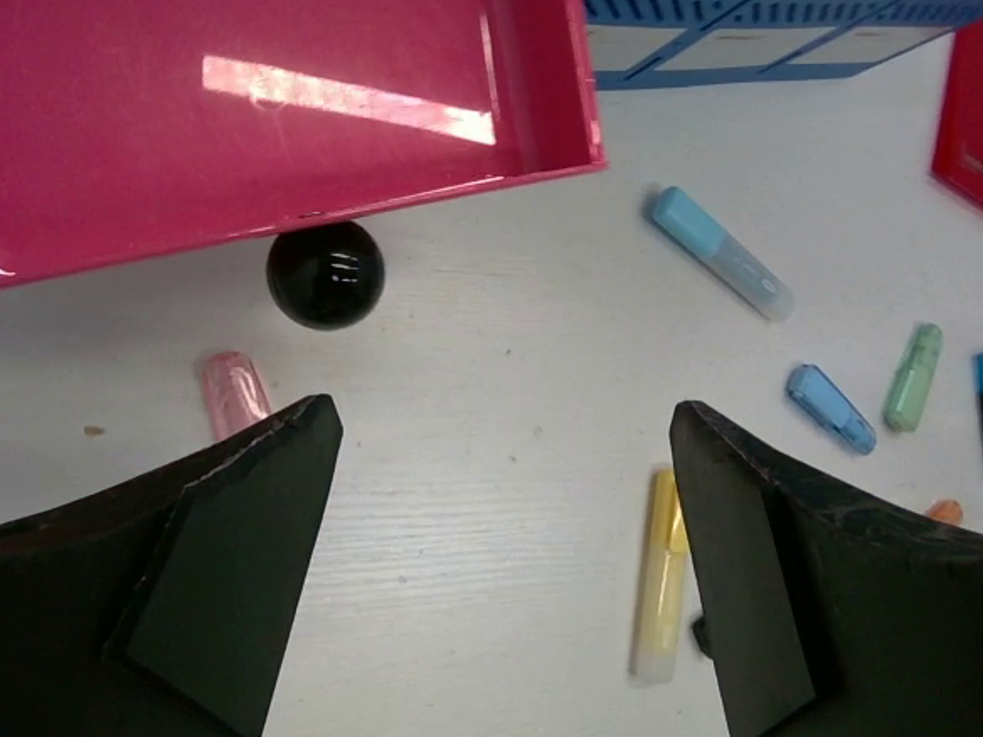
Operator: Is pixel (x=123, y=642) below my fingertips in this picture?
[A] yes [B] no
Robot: A
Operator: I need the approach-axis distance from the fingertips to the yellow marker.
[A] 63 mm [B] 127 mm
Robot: A
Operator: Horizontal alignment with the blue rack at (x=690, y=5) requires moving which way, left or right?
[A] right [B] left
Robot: A
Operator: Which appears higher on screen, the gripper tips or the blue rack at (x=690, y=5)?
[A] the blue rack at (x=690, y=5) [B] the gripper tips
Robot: A
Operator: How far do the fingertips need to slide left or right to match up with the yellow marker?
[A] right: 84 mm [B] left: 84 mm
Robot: A
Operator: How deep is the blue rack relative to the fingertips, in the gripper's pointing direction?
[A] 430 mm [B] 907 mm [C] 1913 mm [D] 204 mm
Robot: D
